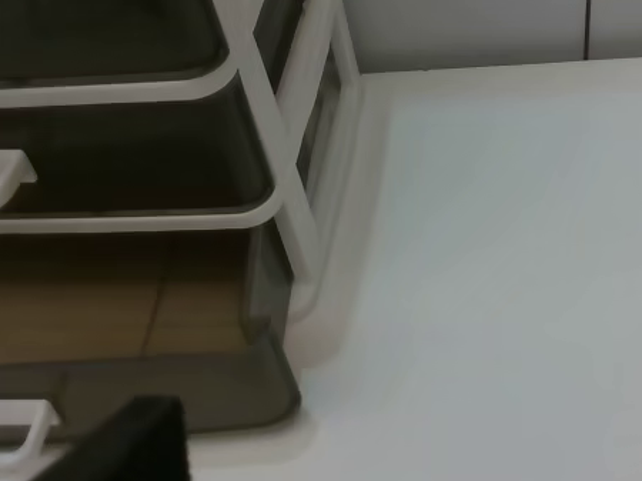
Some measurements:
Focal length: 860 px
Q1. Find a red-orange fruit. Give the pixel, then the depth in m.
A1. Red-orange fruit not found.

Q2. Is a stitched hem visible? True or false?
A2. False.

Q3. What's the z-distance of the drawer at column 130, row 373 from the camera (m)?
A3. 0.433 metres.

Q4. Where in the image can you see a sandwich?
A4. No sandwich in view.

